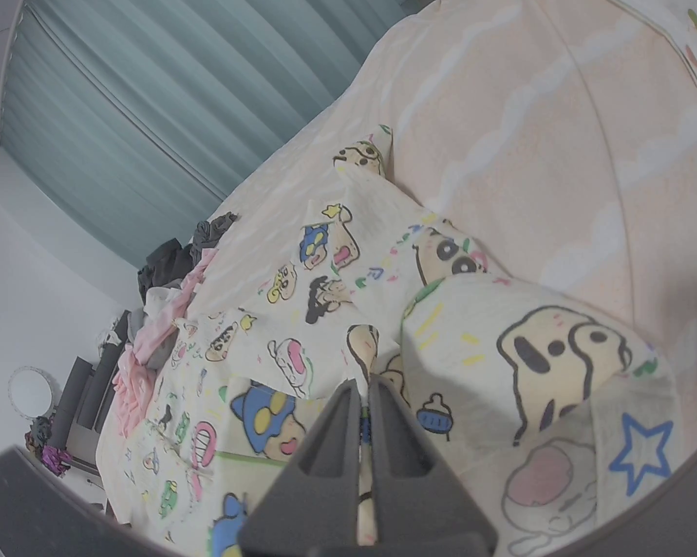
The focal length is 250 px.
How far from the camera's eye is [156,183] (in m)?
1.500

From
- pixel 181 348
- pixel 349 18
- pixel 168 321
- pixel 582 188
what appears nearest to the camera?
pixel 582 188

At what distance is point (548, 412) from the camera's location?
5.3cm

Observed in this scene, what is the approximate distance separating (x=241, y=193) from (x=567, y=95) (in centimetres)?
112.4

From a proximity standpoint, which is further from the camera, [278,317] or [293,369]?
[278,317]

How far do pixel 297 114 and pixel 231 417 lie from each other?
1441 millimetres

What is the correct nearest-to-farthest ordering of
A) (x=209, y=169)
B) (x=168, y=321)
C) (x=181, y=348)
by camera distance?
1. (x=181, y=348)
2. (x=168, y=321)
3. (x=209, y=169)

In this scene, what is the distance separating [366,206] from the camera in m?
0.157

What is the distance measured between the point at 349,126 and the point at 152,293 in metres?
0.616

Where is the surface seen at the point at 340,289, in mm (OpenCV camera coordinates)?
(-6, 8, 184)

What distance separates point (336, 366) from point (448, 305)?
0.085 meters

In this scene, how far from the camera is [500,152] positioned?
107 millimetres

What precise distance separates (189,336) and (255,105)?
133.6cm

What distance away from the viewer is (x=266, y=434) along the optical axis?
164 millimetres

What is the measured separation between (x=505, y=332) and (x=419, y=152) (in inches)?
5.30

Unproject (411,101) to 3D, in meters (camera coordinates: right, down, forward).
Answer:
(0.048, -0.136, 0.163)

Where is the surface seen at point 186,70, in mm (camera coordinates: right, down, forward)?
(-918, -1111, 957)

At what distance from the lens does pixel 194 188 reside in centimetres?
154.6

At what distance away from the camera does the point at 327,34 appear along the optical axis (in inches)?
34.78

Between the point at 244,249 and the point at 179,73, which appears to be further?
the point at 179,73

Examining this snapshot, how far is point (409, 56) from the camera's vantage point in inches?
6.92

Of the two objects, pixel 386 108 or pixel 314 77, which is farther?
pixel 314 77

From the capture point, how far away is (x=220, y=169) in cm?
144.5
